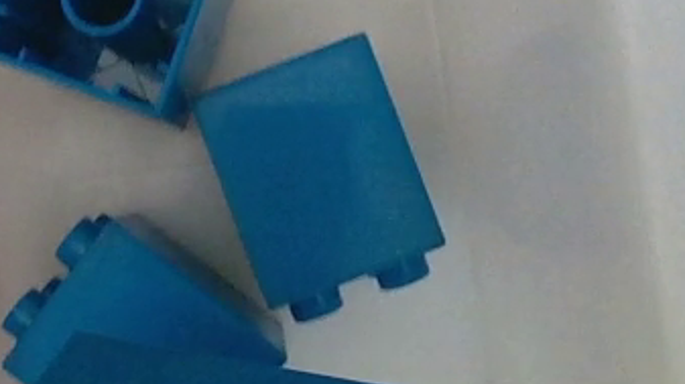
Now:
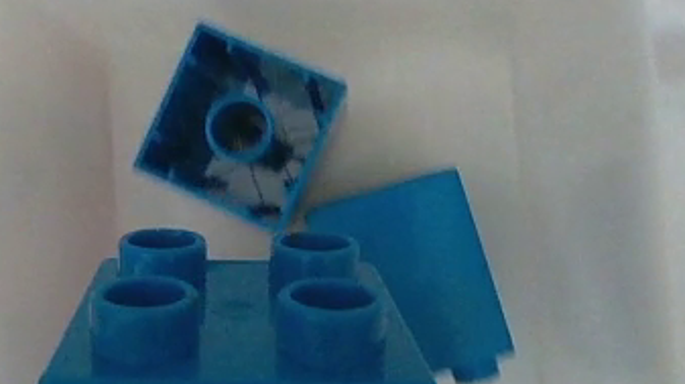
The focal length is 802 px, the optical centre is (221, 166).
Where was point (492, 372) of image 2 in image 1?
[423, 274]
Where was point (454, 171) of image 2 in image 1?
[362, 36]
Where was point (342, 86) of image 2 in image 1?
out of view
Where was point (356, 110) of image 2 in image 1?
out of view
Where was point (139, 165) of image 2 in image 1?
out of view
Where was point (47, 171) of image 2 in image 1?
out of view
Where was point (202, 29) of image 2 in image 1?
out of view
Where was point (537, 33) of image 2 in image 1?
out of view
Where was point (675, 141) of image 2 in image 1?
out of view
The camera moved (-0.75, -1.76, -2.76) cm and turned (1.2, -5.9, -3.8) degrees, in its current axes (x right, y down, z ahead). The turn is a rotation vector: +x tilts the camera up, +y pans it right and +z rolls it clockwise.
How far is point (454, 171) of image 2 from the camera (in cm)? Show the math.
In image 1: (362, 36)
Lens distortion: small
Corrected for the turn = (362, 36) rotated by (-1.2, 5.9, 3.8) degrees = (456, 63)
Disparity in y = 63 - 171 = -108 px
Pixels from centre = 63 - 166 = -103 px
Depth = (focal length * move down - pixels from centre * move ahead) / disparity = (802 * (-1.76) - (-103) * (-2.76)) / (-108) = (-1411.52 - 284.28) / (-108) = -1695.8 / (-108) = 15.7 cm
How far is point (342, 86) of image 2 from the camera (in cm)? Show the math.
In image 1: out of view, so can't triangulate
Depth by eye ~ 15.1 cm
